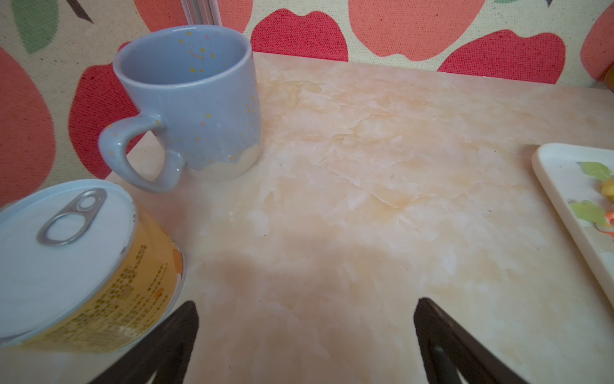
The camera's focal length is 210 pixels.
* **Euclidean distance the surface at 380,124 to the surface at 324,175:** 10.5 centimetres
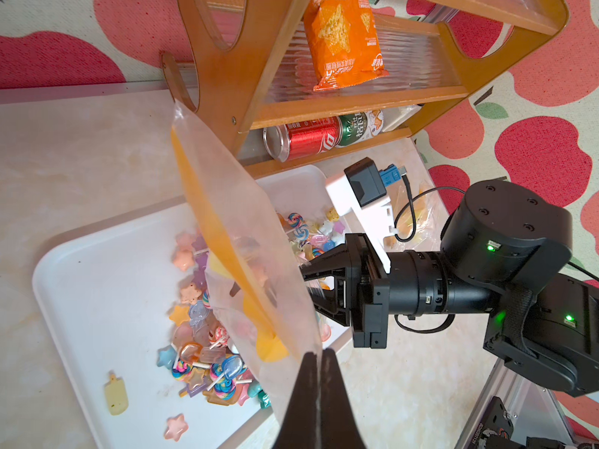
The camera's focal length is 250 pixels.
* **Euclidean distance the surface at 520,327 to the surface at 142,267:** 36.8 centimetres
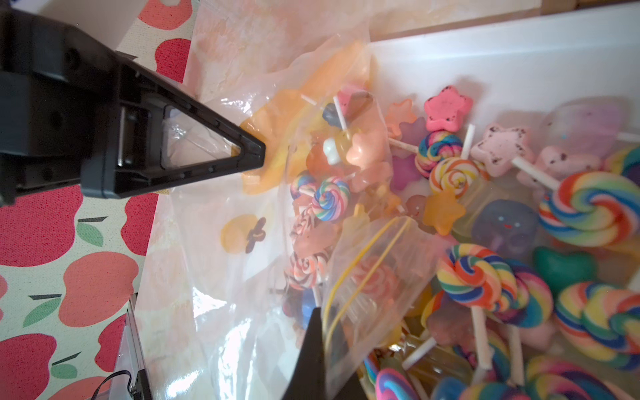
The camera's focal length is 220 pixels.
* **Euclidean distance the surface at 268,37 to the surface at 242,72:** 6.1 centimetres
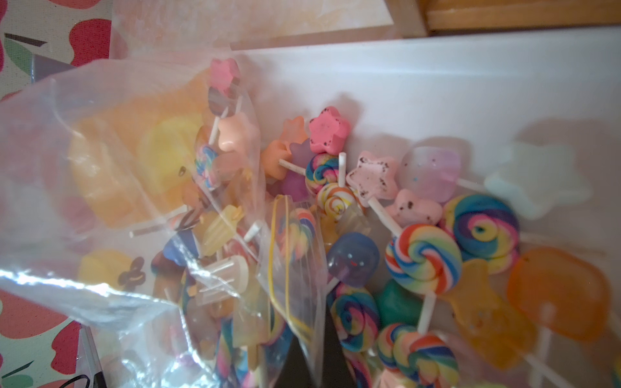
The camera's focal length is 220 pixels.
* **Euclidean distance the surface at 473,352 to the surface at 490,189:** 5.4 centimetres
